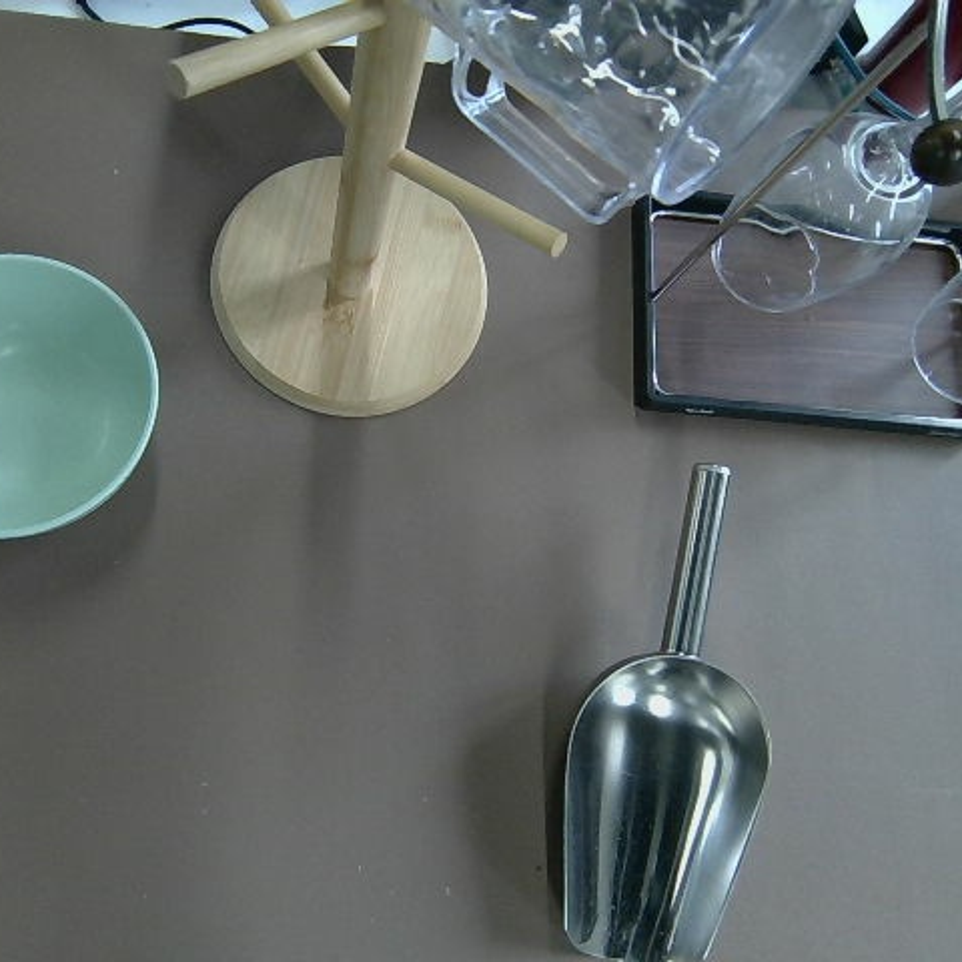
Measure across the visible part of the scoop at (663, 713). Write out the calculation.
Real size ~ 8.5 cm
Opposite edges: (578, 710), (763, 717)
Size in the image = sqrt((763 - 578)**2 + (717 - 710)**2) = 185 px
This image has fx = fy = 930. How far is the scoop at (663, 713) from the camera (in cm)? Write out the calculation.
Distance from the camera = focal length * real size / size in the image = 930 * 8.5 / 185 = 42.7 cm
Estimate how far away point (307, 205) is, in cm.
50.9
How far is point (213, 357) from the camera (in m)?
0.493
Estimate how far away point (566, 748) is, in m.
0.465
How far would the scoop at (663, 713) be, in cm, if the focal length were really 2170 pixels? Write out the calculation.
Distance from the camera = focal length * real size / size in the image = 2170 * 8.5 / 185 = 99.7 cm
